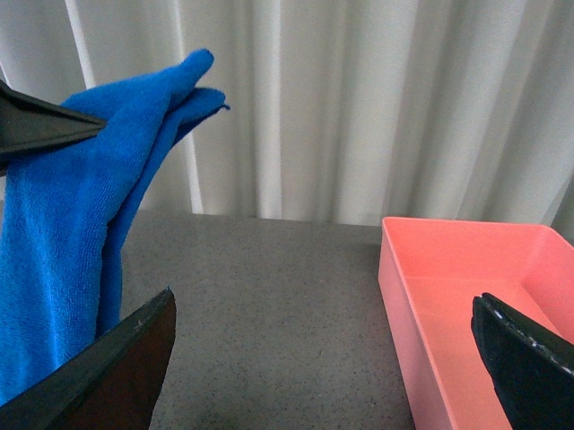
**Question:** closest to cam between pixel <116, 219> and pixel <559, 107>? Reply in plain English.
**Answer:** pixel <116, 219>

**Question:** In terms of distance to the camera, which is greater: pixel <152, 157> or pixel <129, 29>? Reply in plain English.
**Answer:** Pixel <129, 29> is the farther one.

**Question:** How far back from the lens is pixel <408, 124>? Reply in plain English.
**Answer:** Close to 61.0 centimeters.

